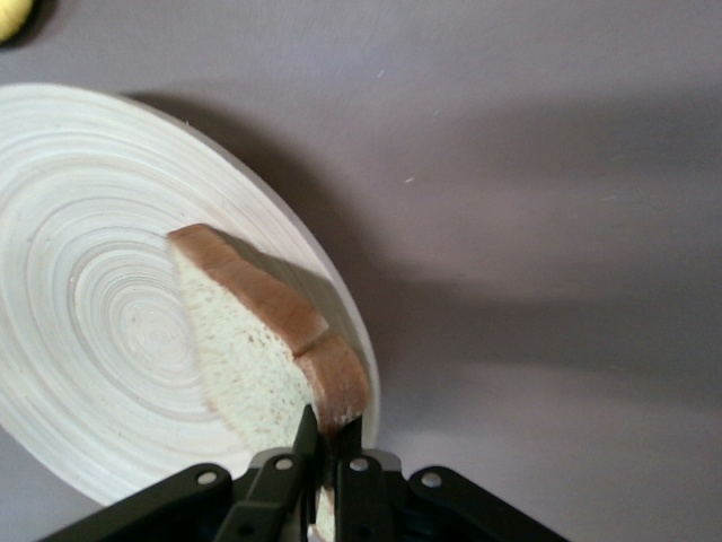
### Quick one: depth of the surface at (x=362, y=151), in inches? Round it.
It's 8 in away.

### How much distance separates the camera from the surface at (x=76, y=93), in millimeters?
Roughly 183 mm.

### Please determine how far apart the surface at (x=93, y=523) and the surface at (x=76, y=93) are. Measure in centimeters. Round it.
They're about 17 cm apart.

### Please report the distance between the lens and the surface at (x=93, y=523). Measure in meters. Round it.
About 0.09 m from the camera.

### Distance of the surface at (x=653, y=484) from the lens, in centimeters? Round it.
That's 24 cm.

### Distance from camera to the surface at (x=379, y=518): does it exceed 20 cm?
No.

